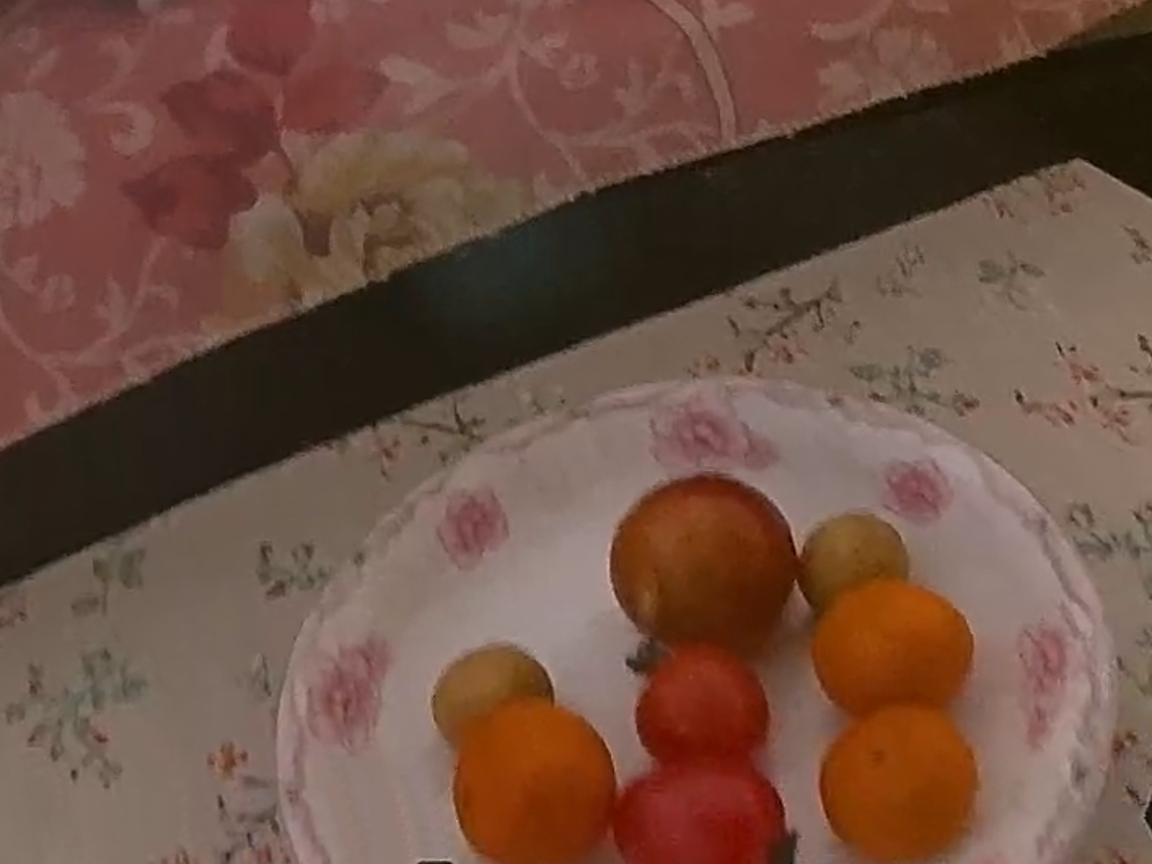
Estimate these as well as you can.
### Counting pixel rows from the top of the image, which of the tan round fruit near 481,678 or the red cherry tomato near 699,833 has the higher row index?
the red cherry tomato

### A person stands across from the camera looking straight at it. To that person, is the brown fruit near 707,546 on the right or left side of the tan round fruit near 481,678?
left

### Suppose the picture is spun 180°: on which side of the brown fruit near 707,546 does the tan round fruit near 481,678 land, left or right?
right

